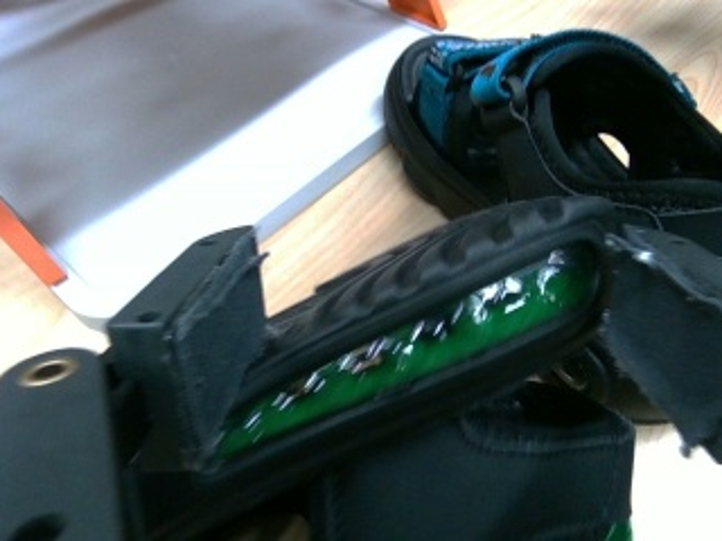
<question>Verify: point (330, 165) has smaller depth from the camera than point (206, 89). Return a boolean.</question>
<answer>true</answer>
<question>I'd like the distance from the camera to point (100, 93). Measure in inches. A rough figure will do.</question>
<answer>10</answer>
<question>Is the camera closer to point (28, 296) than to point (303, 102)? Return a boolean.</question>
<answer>true</answer>
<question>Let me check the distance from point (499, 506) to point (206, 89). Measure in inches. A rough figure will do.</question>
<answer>10</answer>
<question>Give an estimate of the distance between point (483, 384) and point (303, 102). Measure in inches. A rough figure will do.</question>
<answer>8</answer>
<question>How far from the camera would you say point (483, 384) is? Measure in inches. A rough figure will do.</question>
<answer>3</answer>
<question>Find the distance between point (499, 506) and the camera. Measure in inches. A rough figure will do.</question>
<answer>3</answer>
